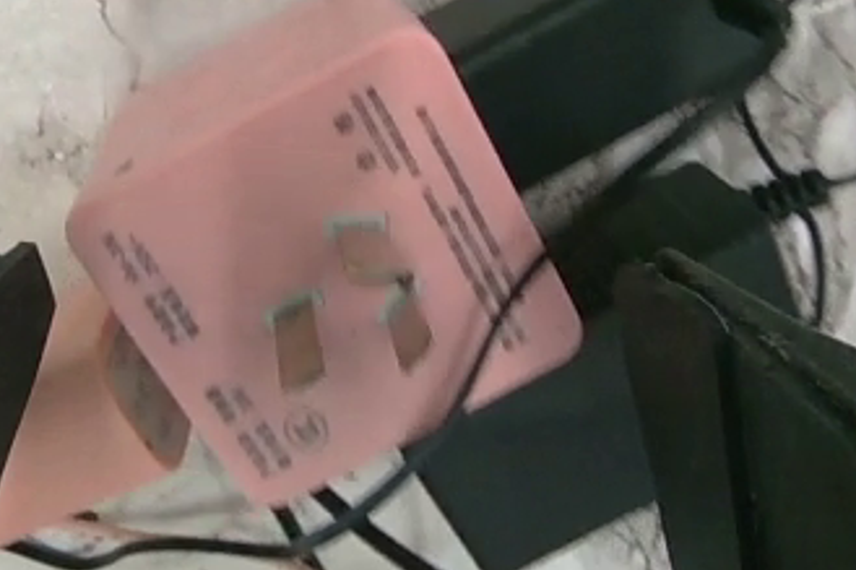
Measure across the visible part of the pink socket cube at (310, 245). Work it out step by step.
True size: about 5.8 cm
Edges: (136, 342), (489, 147)
Apparent size = sqrt((489 - 136)^2 + (342 - 147)^2) = 403 px
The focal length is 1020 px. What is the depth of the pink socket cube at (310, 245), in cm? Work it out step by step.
Depth = focal length * true size / apparent size = 1020 * 5.8 / 403 = 14.7 cm
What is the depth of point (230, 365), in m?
0.149
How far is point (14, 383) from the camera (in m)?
0.139
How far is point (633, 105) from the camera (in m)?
0.159
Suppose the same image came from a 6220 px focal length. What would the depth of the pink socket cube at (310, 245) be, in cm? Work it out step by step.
Depth = focal length * true size / apparent size = 6220 * 5.8 / 403 = 89.5 cm
